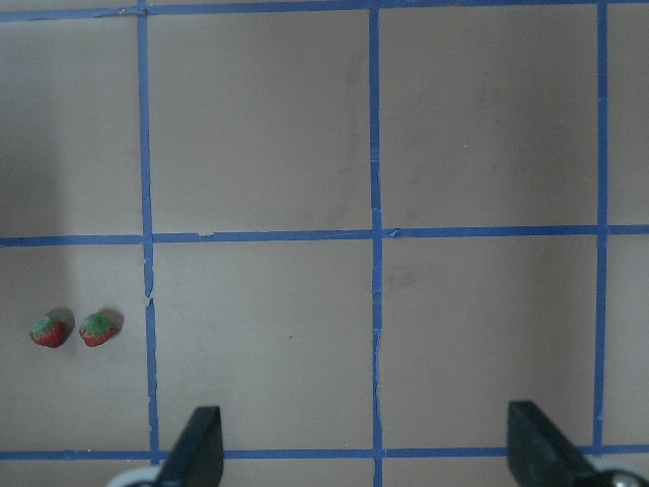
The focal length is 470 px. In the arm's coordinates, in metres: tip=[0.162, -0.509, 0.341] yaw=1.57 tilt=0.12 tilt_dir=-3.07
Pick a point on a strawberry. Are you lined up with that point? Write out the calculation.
Strawberry: pixel (97, 329)
Going straight down, the gripper lands at: (344, 302)
Gap right in the image ~ -0.253 m
Gap up in the image ~ -0.020 m
Image right, in the arm's axes = (cos(yaw), sin(yaw)) = (cos(1.57), sin(1.57)) = (0.001, 1.000)
Image up, in the arm's axes = (-sin(yaw), cos(yaw)) = (-1.000, 0.001)
Move = gap right * image right + gap up * image up = -0.253 * (0.001, 1.000) + (-0.020) * (-1.000, 0.001) = (0.020, -0.253) m
New position = tip + move = (0.162, -0.509) + (0.020, -0.253) = (0.182, -0.762) m
Length of the move = sqrt(0.020**2 + (-0.253)**2) = 0.254 m
Lined up (within 0.02 m)? 0.254 >= 0.02, so no
